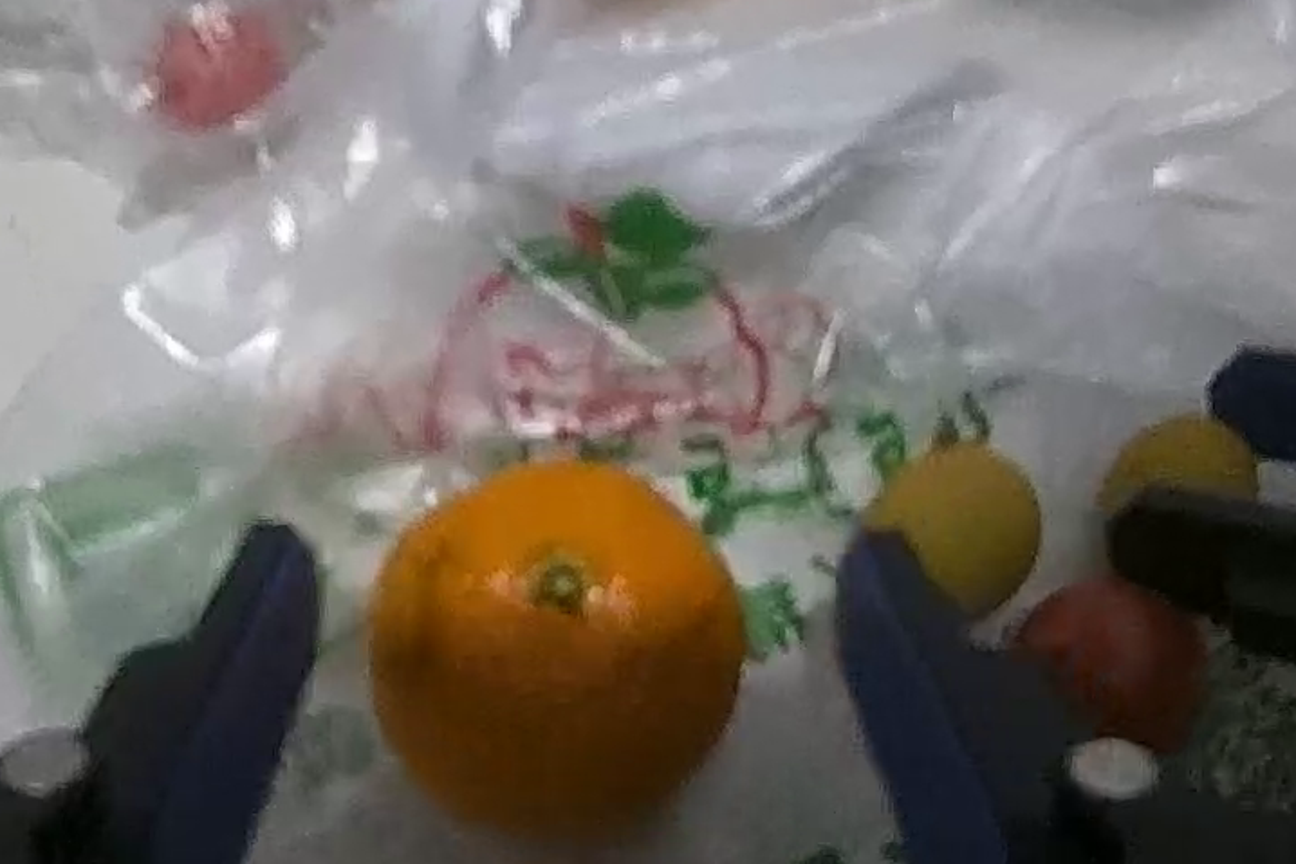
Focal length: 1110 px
To slide the large orange at (x=560, y=628) horizontally in the image until it touches the cherry tomato at (x=1121, y=653), which way does the large orange at (x=560, y=628) move, right or left? -> right
Which way should the wrist shift in the image, right or left, to go from hovering above the cherry tomato at (x=1121, y=653) to hovering above the large orange at (x=560, y=628)? -> left
